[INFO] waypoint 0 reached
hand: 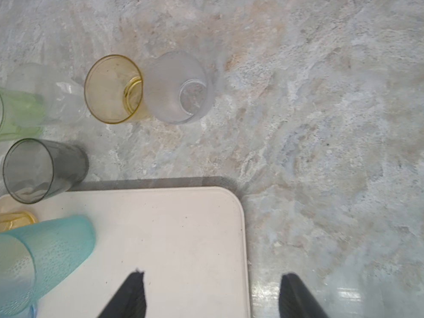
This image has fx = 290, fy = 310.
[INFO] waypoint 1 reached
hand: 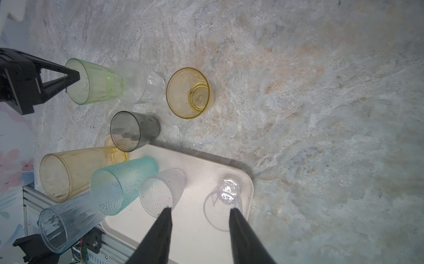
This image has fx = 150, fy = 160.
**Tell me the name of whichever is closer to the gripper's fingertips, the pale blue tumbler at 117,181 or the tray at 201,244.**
the pale blue tumbler

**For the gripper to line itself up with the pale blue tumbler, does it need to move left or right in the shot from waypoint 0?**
left

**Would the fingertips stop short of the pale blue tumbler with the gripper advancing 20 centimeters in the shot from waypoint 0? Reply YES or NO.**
NO

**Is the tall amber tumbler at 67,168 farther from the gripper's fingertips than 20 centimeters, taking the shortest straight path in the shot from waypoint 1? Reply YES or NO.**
YES

